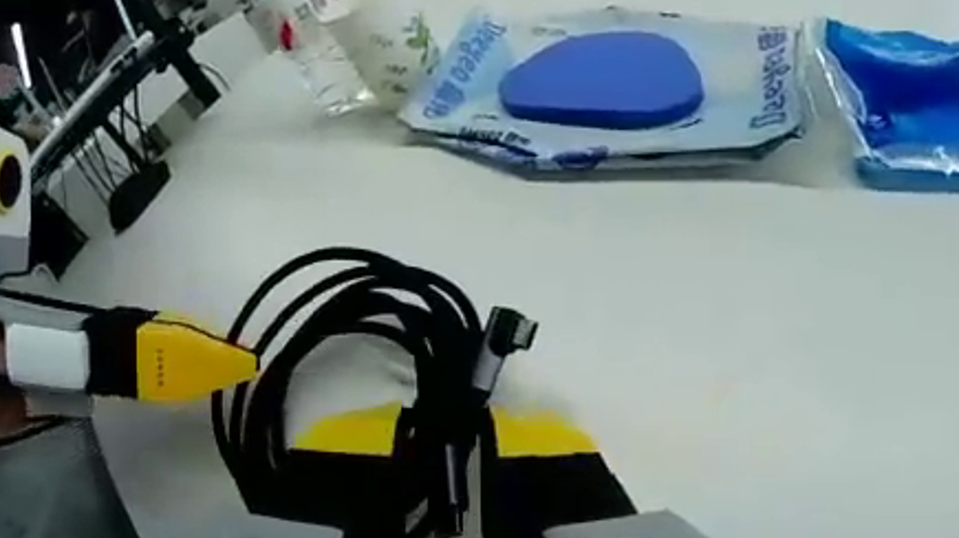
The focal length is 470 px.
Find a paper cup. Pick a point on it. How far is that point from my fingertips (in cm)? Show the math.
Where the fingertips would meet: pixel (478, 393), depth: about 12.8 cm
Paper cup: pixel (382, 31), depth: about 26.7 cm
Forward = object depth - fingertip depth = 26.7 - 12.8 = 13.9 cm
Right of the fingertips: about -4.6 cm
Down from the fingertips: about -16.0 cm
Distance = sqrt(forward^2 + right^2 + down^2) = sqrt(13.9^2 + (-4.6)^2 + (-16.0)^2) = 21.7 cm
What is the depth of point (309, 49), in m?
0.318
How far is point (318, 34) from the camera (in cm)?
31.2
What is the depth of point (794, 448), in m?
0.083
